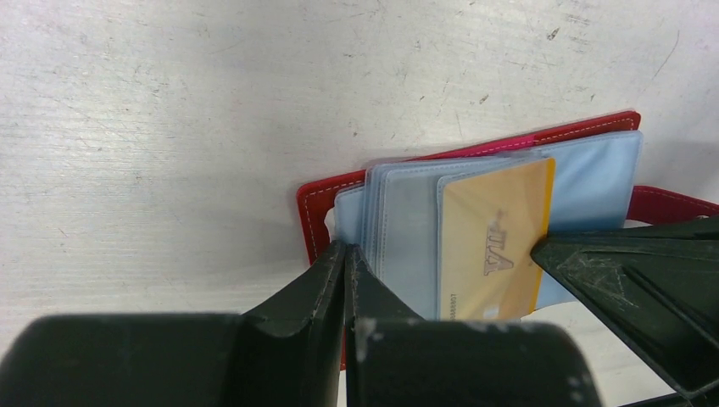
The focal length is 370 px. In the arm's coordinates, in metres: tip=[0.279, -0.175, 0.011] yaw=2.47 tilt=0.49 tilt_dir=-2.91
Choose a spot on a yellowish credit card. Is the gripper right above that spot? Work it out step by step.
Yellowish credit card: pixel (491, 246)
Where the gripper would land: (341, 242)
Offset right in the picture ≈ 0.065 m
Offset up in the picture ≈ -0.007 m
Picture right, in the arm's axes = (cos(yaw), sin(yaw)) = (cos(2.47), sin(2.47)) = (-0.783, 0.622)
Picture up, in the arm's axes = (-sin(yaw), cos(yaw)) = (-0.622, -0.783)
Move = offset right × picture right + offset up × picture up = 0.065 × (-0.783, 0.622) + (-0.007) × (-0.622, -0.783) = (-0.047, 0.046) m
New position = tip + move = (0.279, -0.175) + (-0.047, 0.046) = (0.232, -0.129) m
Length of the move = √((-0.047)² + 0.046²) = 0.066 m
Lined up (within 0.02 m)? 0.066 ≥ 0.02, so no
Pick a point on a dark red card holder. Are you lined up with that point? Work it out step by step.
Dark red card holder: pixel (315, 208)
Where the gripper would land: (341, 242)
Offset right in the picture ≈ -0.010 m
Offset up in the picture ≈ 0.019 m
Picture right, in the arm's axes = (cos(yaw), sin(yaw)) = (cos(2.47), sin(2.47)) = (-0.783, 0.622)
Picture up, in the arm's axes = (-sin(yaw), cos(yaw)) = (-0.622, -0.783)
Move = offset right × picture right + offset up × picture up = -0.010 × (-0.783, 0.622) + 0.019 × (-0.622, -0.783) = (-0.004, -0.021) m
New position = tip + move = (0.279, -0.175) + (-0.004, -0.021) = (0.275, -0.196) m
Length of the move = √((-0.004)² + (-0.021)²) = 0.021 m
Lined up (within 0.02 m)? 0.021 ≥ 0.02, so no
